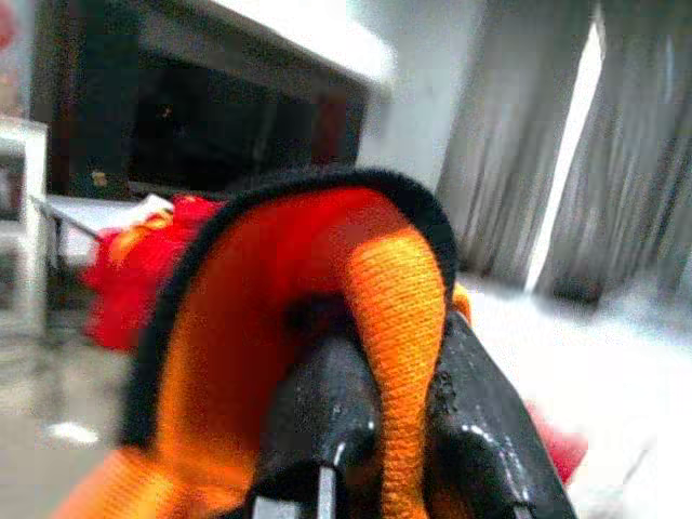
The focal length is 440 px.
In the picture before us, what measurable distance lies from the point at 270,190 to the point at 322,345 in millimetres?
28

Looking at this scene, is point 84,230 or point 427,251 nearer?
point 427,251

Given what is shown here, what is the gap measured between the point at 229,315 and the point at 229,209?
19 millimetres

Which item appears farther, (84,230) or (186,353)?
(84,230)

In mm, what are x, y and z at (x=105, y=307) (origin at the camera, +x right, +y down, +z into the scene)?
(-471, 101, 855)

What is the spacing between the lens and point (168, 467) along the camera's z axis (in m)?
0.073

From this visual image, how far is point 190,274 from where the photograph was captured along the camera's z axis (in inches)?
2.93

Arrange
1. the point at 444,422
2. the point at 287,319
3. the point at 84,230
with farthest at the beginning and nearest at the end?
the point at 84,230 → the point at 287,319 → the point at 444,422

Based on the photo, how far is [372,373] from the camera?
0.063 metres

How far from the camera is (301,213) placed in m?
0.076

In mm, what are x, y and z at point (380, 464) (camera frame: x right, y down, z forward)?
(5, 27, 57)

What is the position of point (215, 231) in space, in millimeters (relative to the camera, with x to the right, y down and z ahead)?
(-22, -4, 75)

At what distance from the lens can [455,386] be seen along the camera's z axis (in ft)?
0.196

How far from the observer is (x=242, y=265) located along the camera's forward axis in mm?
77

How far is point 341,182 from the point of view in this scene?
0.241 feet

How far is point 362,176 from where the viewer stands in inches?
2.86

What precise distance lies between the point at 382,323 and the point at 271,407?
2.0cm

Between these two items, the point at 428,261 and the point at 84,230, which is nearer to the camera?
the point at 428,261

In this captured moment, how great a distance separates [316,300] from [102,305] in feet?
3.021

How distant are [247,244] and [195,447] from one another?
0.117 feet

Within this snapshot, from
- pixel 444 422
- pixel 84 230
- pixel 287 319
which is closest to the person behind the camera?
pixel 444 422

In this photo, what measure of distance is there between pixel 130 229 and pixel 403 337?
3.404 feet

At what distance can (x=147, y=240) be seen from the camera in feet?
2.913
